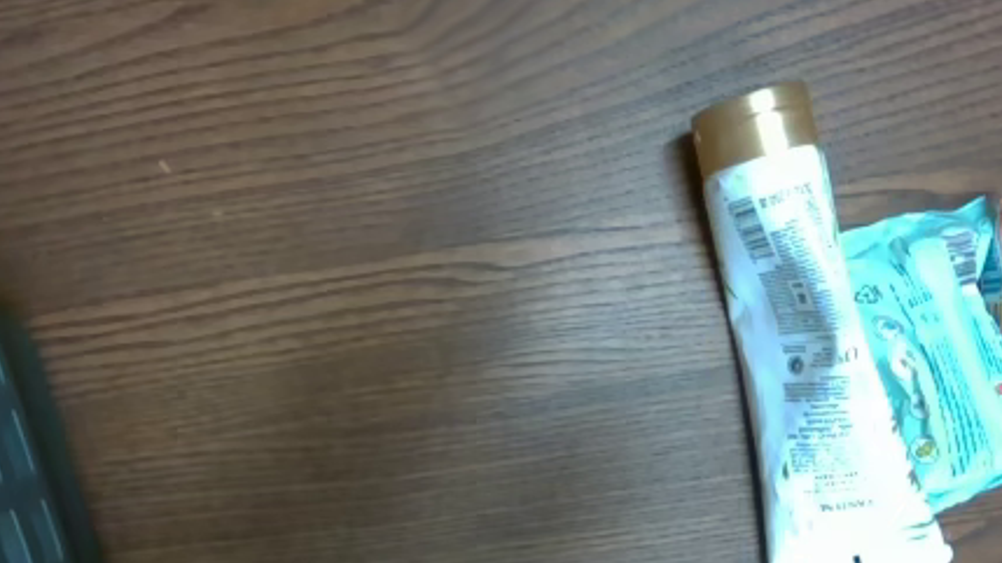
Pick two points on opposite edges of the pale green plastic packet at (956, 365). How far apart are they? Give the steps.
True size: about 12.0 cm
Edges: (910, 217), (994, 484)
Size in pixels = sqrt((994 - 910)^2 + (484 - 217)^2) = 280 px
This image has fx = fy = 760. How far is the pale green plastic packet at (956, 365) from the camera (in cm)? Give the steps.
Distance = focal length * true size / size in pixels = 760 * 12.0 / 280 = 32.6 cm
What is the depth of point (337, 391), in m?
0.342
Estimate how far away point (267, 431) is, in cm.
34.3
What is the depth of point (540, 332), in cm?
34.2
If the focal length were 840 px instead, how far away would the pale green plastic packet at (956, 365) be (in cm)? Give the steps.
Distance = focal length * true size / size in pixels = 840 * 12.0 / 280 = 36.0 cm
